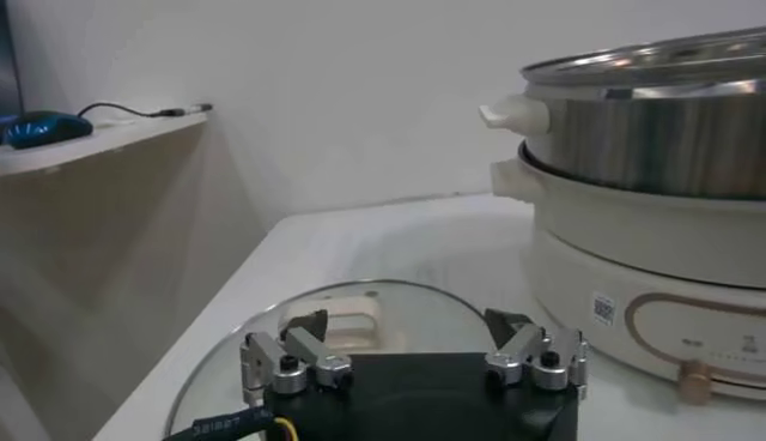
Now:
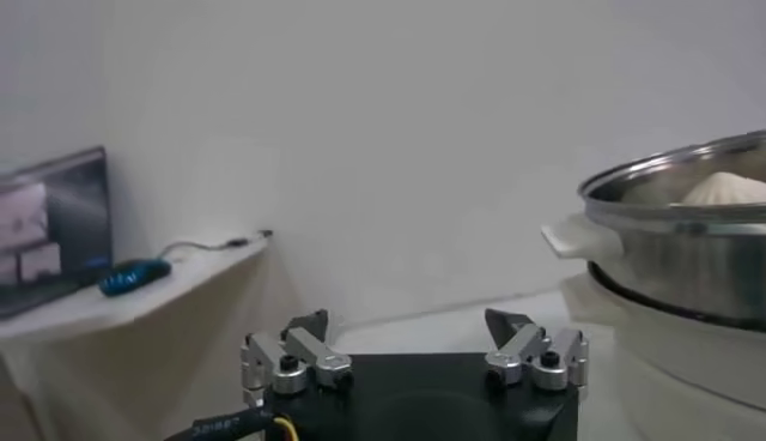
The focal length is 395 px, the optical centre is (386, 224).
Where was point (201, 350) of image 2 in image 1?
[136, 227]
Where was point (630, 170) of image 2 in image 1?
[578, 62]
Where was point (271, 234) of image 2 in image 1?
[210, 108]
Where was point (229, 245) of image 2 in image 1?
[162, 113]
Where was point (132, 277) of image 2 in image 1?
[42, 128]
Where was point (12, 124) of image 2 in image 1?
out of view
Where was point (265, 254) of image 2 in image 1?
[205, 129]
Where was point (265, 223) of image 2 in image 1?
[204, 96]
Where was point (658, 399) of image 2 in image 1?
[557, 268]
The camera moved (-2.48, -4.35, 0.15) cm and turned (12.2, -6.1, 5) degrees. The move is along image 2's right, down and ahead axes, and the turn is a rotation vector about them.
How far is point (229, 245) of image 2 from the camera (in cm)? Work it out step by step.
Match in image 1: (162, 113)
Lens distortion: small
Corrected for the turn = (162, 113) rotated by (-12.2, 6.1, -5) degrees = (216, 220)
Disparity in y = 220 - 245 = -25 px
Pixels from centre = 220 - 224 = -4 px
Depth = (focal length × move down - pixels from centre × move ahead) / disparity = (395 × (-4.35) - (-4) × 0.15) / (-25) = (-1718.25 - (-0.6)) / (-25) = -1717.65 / (-25) = 68.7 cm
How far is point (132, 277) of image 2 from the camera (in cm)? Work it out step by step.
Match in image 1: (42, 128)
Lens distortion: small
Corrected for the turn = (42, 128) rotated by (-12.2, 6.1, -5) degrees = (113, 243)
Disparity in y = 243 - 277 = -34 px
Pixels from centre = 243 - 224 = 19 px
Depth = (focal length × move down - pixels from centre × move ahead) / disparity = (395 × (-4.35) - 19 × 0.15) / (-34) = (-1718.25 - 2.85) / (-34) = -1721.1 / (-34) = 50.6 cm
